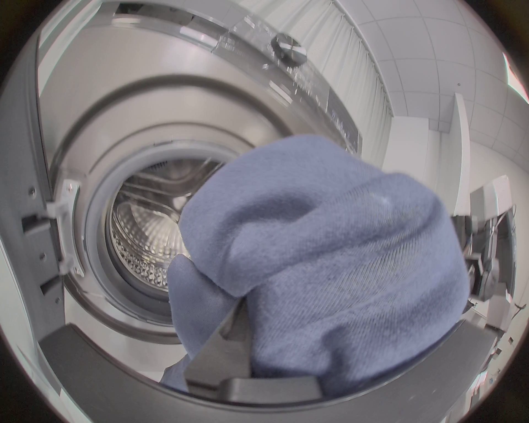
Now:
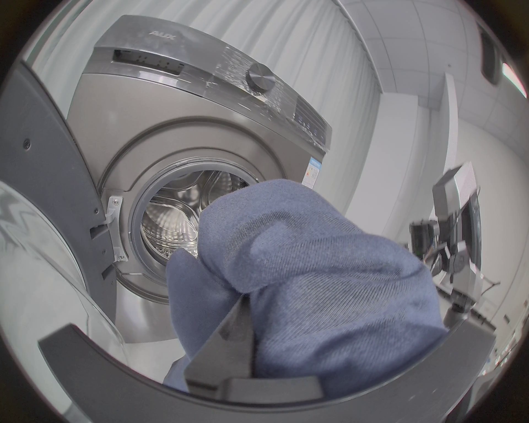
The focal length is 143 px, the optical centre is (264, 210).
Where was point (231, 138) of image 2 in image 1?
[244, 117]
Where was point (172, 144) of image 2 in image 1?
[157, 110]
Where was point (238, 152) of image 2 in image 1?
[252, 138]
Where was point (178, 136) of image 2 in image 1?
[167, 100]
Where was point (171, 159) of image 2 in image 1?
[151, 132]
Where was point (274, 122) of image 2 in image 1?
[303, 108]
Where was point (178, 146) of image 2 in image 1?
[166, 114]
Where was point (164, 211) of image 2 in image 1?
[154, 218]
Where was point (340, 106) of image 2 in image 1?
hidden
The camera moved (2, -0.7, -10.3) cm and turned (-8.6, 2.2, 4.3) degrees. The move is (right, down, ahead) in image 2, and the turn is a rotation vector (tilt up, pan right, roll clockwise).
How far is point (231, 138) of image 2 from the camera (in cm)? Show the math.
In image 1: (244, 117)
Lens distortion: too large to triangulate
Depth ≈ 24.5 cm
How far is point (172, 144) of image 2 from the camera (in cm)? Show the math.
In image 1: (157, 110)
Lens distortion: too large to triangulate
Depth ≈ 19.4 cm
